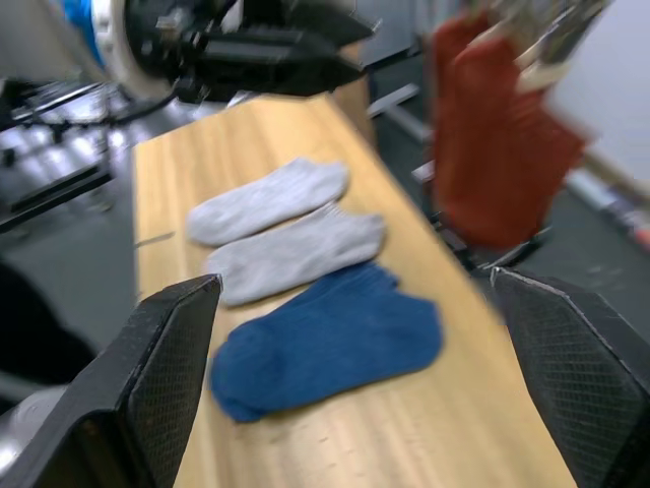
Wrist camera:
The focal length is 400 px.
The spot at (146, 175) sits 551 mm from the camera.
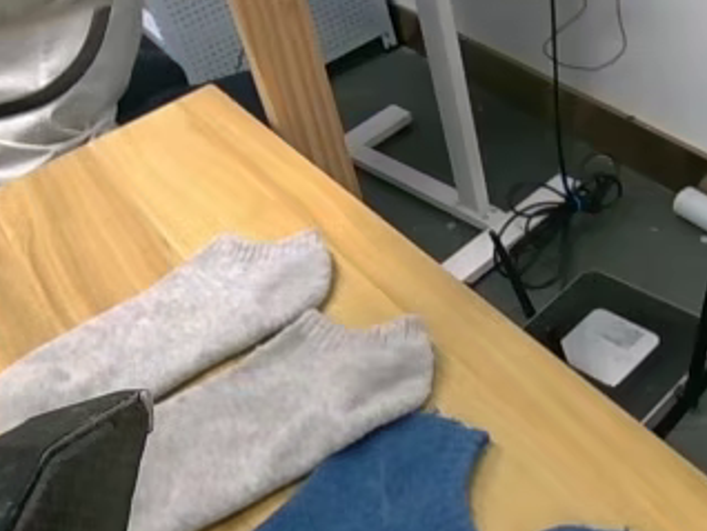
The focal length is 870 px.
The spot at (387, 447) sits 374 mm from the camera.
